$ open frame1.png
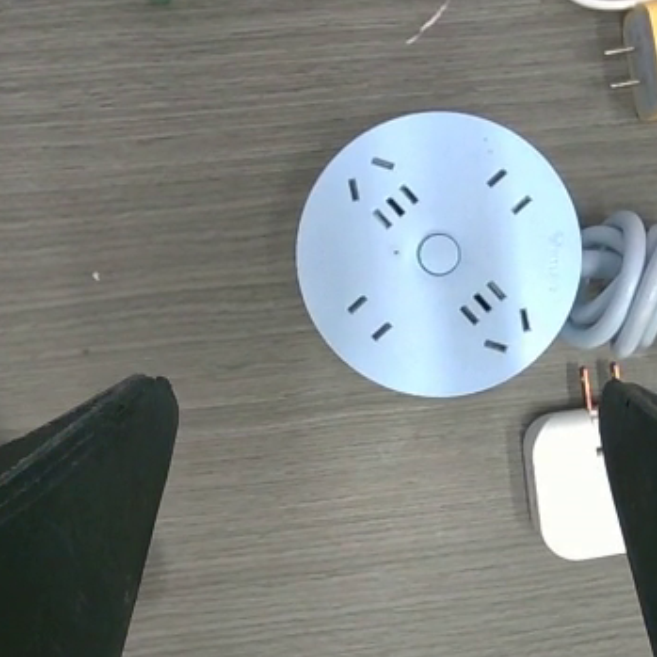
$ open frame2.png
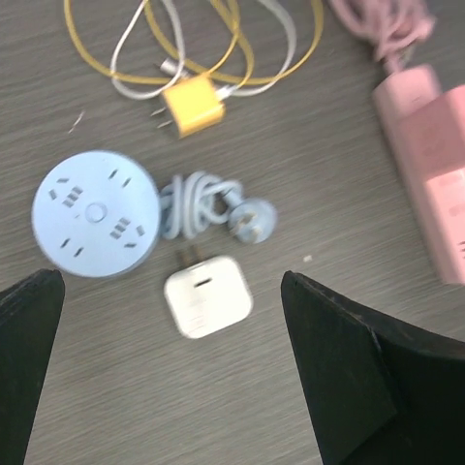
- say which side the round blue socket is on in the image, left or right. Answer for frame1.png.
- right
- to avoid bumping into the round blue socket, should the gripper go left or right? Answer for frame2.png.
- right
